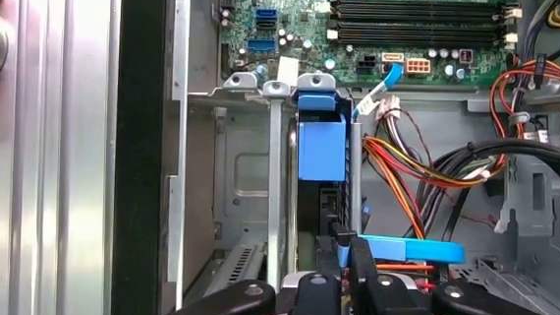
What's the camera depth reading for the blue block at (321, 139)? 176 millimetres.
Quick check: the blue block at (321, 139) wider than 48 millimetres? No.
